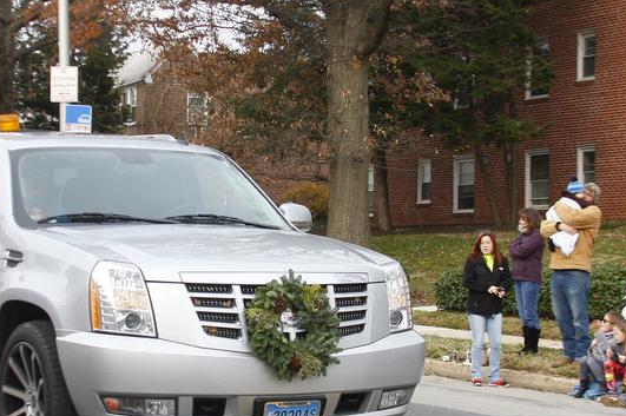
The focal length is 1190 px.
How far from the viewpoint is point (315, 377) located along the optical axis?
6.29 meters

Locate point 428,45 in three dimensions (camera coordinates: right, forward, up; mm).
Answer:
(3014, 31522, 4250)

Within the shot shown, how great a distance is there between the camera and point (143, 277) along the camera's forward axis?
6137 millimetres

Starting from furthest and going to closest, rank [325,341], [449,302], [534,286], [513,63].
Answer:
[513,63] → [449,302] → [534,286] → [325,341]

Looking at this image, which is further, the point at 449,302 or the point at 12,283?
the point at 449,302

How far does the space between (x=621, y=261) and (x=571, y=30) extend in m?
14.2

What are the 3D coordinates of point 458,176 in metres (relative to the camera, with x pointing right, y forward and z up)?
(4.64, 38.56, 1.01)

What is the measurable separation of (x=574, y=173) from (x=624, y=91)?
274 cm

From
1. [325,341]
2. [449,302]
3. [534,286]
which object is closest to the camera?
[325,341]

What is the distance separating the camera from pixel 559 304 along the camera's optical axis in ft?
44.7

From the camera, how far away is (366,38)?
851 inches

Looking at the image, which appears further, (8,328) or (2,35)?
(2,35)

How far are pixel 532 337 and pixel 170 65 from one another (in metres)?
14.0

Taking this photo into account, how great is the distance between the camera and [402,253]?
27993 mm

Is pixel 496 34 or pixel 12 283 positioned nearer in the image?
pixel 12 283

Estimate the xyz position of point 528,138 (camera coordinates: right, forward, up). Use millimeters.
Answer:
(6132, 34338, 1972)

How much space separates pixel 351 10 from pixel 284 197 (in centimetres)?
2804

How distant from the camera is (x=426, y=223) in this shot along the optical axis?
3984 centimetres

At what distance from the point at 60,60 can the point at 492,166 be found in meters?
18.7

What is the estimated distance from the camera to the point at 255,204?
26.4ft

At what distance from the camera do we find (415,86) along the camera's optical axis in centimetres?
3215

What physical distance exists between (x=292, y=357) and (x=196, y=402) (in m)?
0.55

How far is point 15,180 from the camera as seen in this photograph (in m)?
7.37
